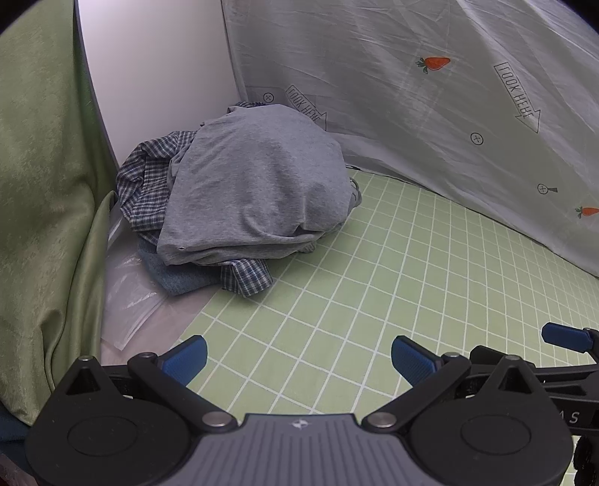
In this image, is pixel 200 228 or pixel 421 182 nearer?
pixel 200 228

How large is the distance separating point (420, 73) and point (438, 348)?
491 millimetres

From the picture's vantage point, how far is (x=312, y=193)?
0.326 meters

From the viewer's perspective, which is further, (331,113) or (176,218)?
(331,113)

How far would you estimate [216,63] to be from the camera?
0.491 meters

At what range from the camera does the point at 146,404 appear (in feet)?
0.199

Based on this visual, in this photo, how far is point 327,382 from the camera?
0.909 feet

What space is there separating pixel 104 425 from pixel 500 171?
667 millimetres

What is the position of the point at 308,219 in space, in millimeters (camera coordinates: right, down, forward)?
(12, -65, 337)

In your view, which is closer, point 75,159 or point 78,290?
point 78,290

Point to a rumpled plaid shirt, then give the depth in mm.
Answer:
[149, 179], 385 mm

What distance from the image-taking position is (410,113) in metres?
0.467

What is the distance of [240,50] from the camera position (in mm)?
501

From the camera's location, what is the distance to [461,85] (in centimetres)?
37.2

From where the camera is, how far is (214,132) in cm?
35.0

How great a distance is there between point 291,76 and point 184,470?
0.677 m

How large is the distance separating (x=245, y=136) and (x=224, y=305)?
8.71 inches

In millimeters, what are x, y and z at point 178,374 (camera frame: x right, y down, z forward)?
(-50, 42, 104)
